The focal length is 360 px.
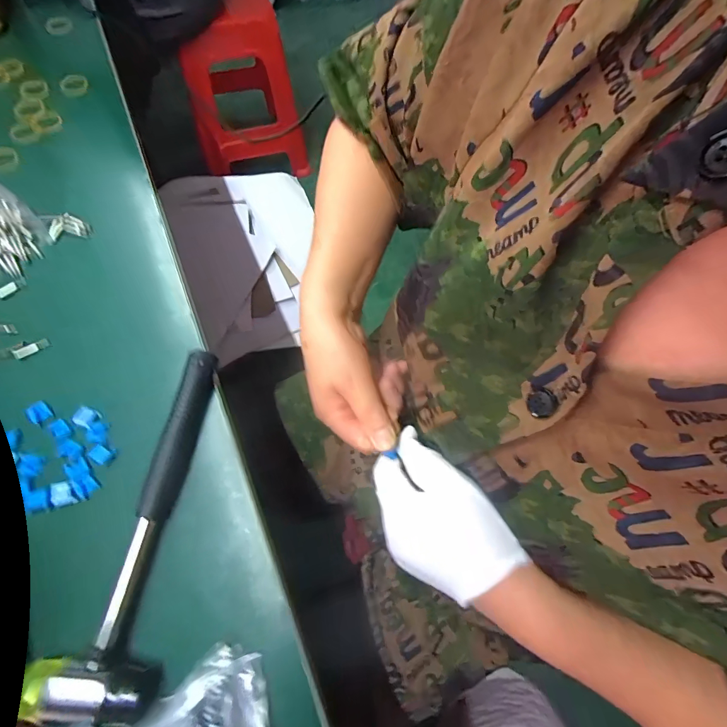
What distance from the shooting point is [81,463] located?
27.9cm

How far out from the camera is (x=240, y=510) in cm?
27.7

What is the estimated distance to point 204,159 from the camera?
1.34 meters

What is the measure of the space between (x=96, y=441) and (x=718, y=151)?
393 millimetres

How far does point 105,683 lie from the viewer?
21.5 cm

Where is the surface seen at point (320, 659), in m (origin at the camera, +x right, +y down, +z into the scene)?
(-0.062, 0.427, 0.522)

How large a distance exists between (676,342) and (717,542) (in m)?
0.09

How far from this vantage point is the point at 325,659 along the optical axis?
521 mm

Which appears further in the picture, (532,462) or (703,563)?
(532,462)

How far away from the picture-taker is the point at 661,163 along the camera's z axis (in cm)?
13.1

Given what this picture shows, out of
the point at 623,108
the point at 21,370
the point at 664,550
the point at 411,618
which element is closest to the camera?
the point at 623,108

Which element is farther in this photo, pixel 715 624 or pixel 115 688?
pixel 115 688

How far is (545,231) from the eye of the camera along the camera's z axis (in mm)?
164

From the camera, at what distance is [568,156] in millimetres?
167

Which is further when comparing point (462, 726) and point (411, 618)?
point (462, 726)

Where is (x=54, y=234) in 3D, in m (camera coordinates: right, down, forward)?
(-0.307, -0.128, 0.360)

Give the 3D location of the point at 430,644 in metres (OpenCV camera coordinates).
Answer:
(0.073, 0.306, 0.394)

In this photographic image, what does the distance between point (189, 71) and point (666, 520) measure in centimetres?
147.9

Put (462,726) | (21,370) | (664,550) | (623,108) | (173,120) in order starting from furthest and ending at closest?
(173,120) → (462,726) → (21,370) → (664,550) → (623,108)

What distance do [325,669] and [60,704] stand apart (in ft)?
1.30

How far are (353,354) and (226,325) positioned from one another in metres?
0.60

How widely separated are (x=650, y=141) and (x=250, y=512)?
0.31 metres

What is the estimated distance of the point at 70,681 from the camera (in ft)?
0.71
